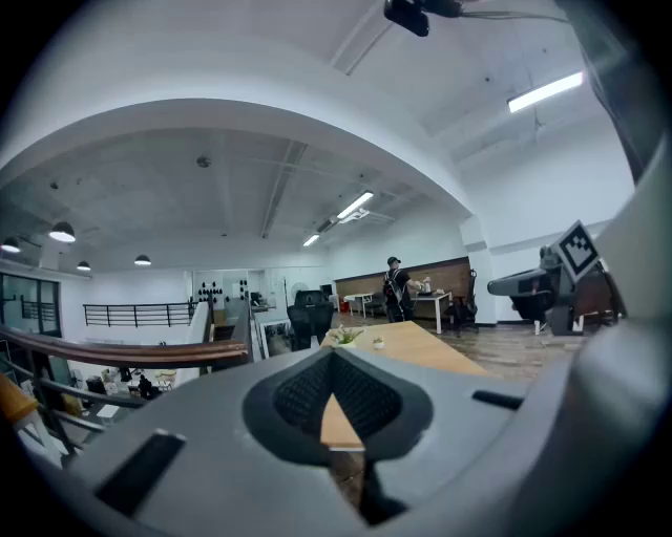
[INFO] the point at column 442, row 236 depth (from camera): 3.224 m
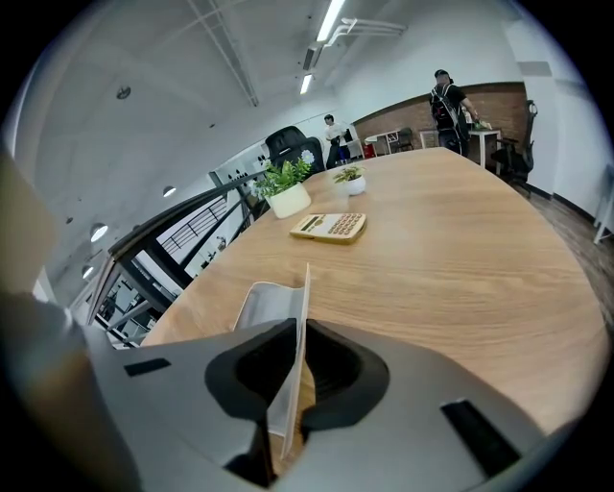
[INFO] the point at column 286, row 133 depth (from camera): 0.935 m
